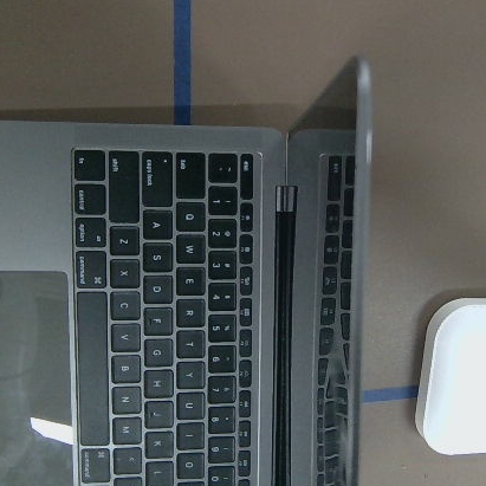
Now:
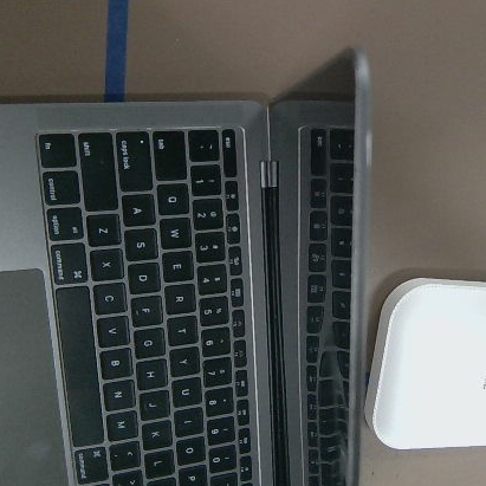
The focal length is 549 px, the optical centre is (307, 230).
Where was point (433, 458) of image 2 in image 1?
[481, 461]
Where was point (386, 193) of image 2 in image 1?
[427, 222]
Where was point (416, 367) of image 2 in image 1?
[462, 380]
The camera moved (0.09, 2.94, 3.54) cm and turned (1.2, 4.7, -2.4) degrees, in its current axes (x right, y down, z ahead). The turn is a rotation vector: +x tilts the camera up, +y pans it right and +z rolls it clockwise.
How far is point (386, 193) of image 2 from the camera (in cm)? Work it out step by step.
Same point in image 1: (427, 222)
Lens distortion: small
Without the rotation = (427, 222) rotated by (-1.2, -4.7, 2.4) degrees = (381, 238)
Disparity in y = 238 − 193 = 45 px
Pixels from centre = 238 − 230 = 8 px
Depth = (focal length × move down − pixels from centre × move ahead) ÷ disparity = (549 × 2.94 − 8 × 3.54) ÷ 45 = (1614.06 − 28.32) ÷ 45 = 1585.74 ÷ 45 = 35.2 cm
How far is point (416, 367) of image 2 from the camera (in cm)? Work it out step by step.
Same point in image 1: (462, 380)
Lens distortion: small
Without the rotation = (462, 380) rotated by (-1.2, -4.7, 2.4) degrees = (409, 395)
Disparity in y = 395 − 367 = 28 px
Pixels from centre = 395 − 230 = 165 px
Depth = (focal length × move down − pixels from centre × move ahead) ÷ disparity = (549 × 2.94 − 165 × 3.54) ÷ 28 = (1614.06 − 584.1) ÷ 28 = 1029.96 ÷ 28 = 36.8 cm
